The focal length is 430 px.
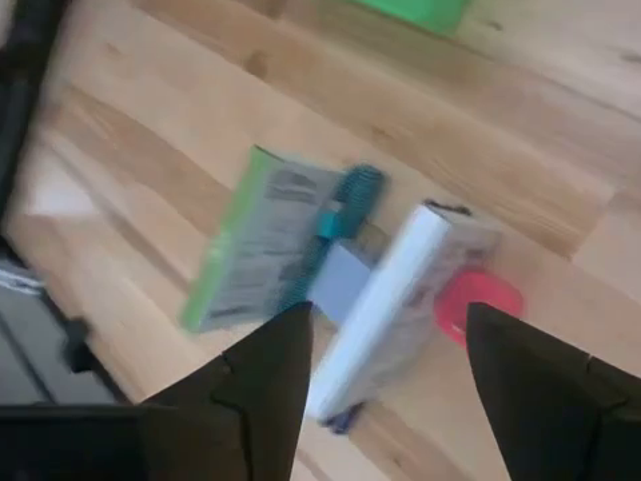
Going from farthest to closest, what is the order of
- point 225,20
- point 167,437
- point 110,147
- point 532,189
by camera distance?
point 110,147 > point 225,20 > point 532,189 > point 167,437

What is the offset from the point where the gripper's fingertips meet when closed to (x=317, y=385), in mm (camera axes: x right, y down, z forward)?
(-19, 51, 100)

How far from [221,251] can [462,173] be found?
0.15m

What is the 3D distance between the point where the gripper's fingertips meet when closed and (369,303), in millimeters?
87

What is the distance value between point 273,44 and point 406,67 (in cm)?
11.5

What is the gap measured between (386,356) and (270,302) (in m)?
0.11

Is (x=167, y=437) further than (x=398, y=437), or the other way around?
(x=398, y=437)

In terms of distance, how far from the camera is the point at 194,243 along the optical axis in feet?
1.25

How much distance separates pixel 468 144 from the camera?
9.91 inches

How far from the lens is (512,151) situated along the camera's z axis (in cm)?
23.8

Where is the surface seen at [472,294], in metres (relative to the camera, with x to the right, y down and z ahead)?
(0.077, 0.027, 0.213)

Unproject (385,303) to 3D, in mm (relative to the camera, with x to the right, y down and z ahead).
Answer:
(29, 28, 190)

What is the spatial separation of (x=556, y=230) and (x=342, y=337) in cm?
13.0

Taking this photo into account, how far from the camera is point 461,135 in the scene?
0.834 feet

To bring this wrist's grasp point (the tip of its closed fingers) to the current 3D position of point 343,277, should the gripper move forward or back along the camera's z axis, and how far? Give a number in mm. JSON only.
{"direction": "forward", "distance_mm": 159}

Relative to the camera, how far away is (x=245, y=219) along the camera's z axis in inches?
9.31

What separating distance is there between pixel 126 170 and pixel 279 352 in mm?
410

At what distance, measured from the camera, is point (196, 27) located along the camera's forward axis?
38.0cm

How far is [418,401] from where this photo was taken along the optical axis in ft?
0.88

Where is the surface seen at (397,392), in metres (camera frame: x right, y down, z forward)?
(0.050, 0.098, 0.276)

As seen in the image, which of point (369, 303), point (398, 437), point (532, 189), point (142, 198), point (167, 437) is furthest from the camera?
point (142, 198)

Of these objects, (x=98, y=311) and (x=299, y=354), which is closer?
(x=299, y=354)

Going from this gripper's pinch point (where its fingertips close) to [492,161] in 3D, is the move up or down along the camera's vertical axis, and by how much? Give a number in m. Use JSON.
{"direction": "up", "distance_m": 0.065}

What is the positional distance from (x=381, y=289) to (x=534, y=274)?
100mm

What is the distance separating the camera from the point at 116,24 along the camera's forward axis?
1.448 ft

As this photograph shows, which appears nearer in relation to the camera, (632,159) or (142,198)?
(632,159)

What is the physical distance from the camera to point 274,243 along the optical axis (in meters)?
0.27
